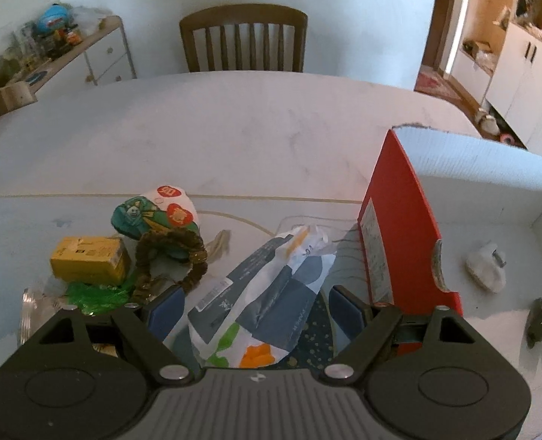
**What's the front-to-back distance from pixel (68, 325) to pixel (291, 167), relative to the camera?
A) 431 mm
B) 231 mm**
B

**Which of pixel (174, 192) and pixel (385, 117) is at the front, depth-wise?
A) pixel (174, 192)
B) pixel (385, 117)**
A

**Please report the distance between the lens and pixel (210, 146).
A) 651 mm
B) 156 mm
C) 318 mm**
C

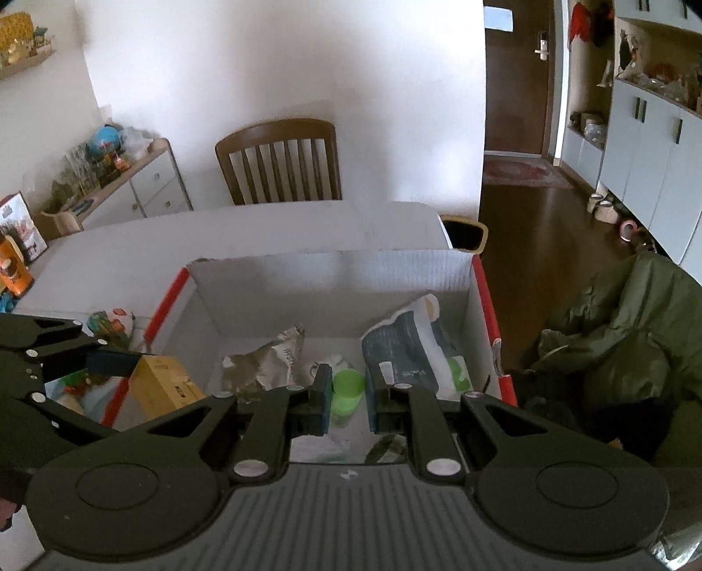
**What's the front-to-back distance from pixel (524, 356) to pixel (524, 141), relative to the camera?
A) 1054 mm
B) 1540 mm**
B

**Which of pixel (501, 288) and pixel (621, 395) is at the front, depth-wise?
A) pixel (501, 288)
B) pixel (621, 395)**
B

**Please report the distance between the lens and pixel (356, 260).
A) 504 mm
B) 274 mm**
B

